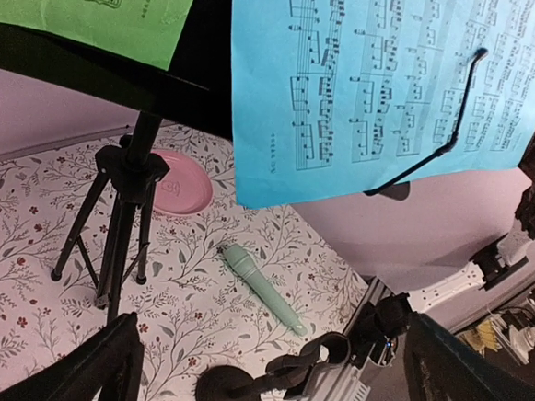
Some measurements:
Q: How far forward until the jaws are level with the green sheet-music page at pixel <125, 7>? Roughly is fine.
A: About 9cm.
Q: Hey, is the small tripod holder at pixel <133, 170> within 40cm of your fingertips right now?
A: Yes.
Q: Before grasping the green sheet-music page at pixel <125, 7>, what lateral and vertical alignment move is needed? Roughly is fine.
A: Left 7cm / up 11cm.
